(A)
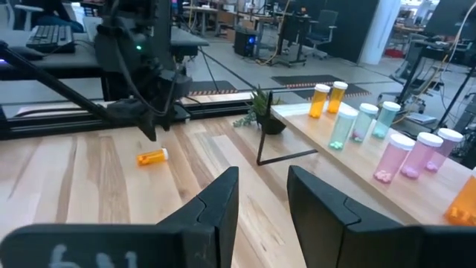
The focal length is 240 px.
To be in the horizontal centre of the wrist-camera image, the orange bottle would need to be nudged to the left.
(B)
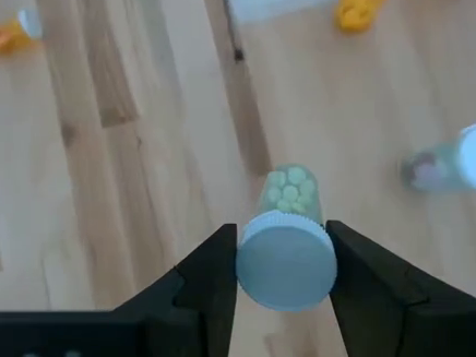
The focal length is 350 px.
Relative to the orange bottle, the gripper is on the right.
